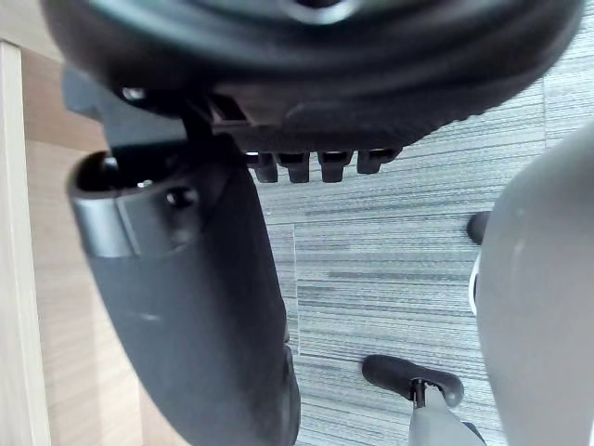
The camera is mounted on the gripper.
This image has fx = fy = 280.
- the spot at pixel (425, 329) to the spot at pixel (443, 234) straight line (cm): 20
- the spot at pixel (195, 392) distance from viewpoint (cm): 6
- camera-to-spot at pixel (528, 341) distance (cm): 14
- closer to viewer the spot at pixel (212, 94) vs the spot at pixel (411, 359): spot at pixel (212, 94)
